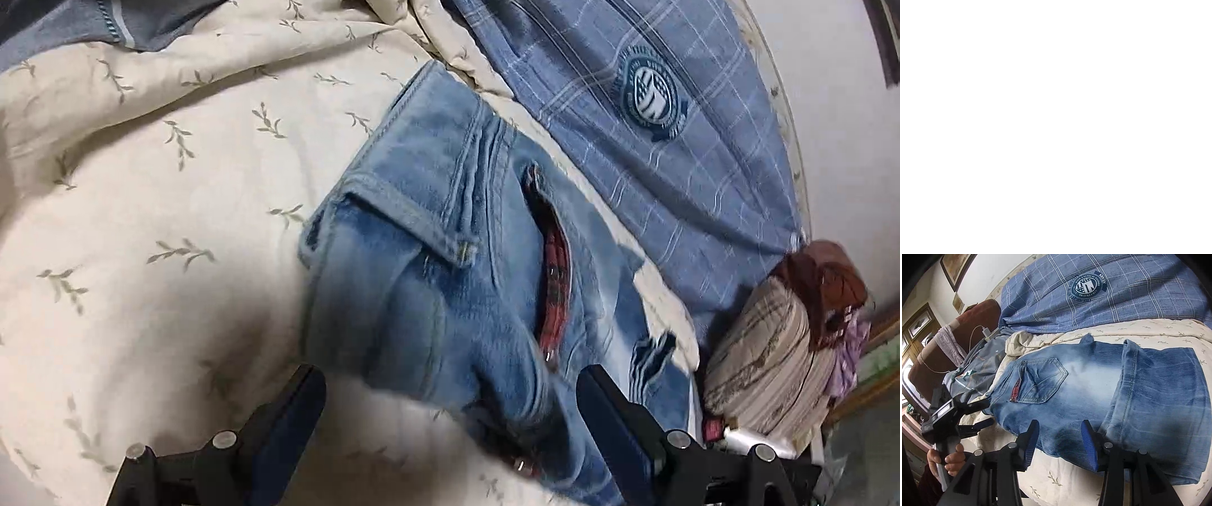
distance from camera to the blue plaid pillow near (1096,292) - 0.296 metres
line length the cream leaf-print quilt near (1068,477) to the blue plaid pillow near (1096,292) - 0.500 metres
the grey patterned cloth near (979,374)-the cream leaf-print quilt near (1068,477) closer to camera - the cream leaf-print quilt
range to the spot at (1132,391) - 0.137 metres
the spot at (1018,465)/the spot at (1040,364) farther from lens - the spot at (1040,364)
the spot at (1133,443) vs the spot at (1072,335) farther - the spot at (1072,335)
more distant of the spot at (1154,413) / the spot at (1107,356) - the spot at (1107,356)
